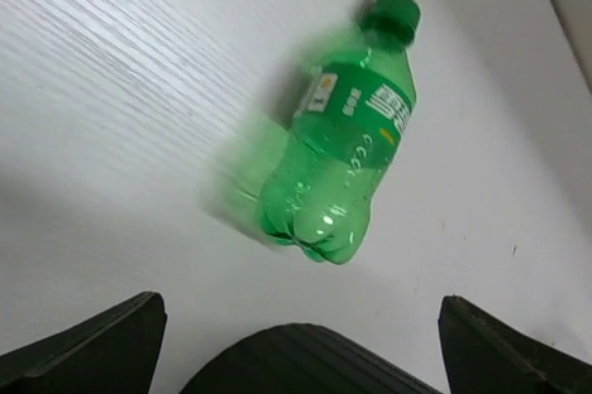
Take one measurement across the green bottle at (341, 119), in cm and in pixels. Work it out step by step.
True size ~ 5.7 cm
Edges: (302, 102), (398, 144)
Size in pixels = sqrt((398 - 302)**2 + (144 - 102)**2) = 105 px
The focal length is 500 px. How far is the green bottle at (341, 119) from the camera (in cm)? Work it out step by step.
Distance = focal length * true size / size in pixels = 500 * 5.7 / 105 = 27.1 cm
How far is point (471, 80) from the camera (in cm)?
37.9
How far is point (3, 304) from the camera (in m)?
0.236
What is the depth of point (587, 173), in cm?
53.5
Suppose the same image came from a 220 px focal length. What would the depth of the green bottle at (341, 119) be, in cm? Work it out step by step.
Distance = focal length * true size / size in pixels = 220 * 5.7 / 105 = 11.9 cm
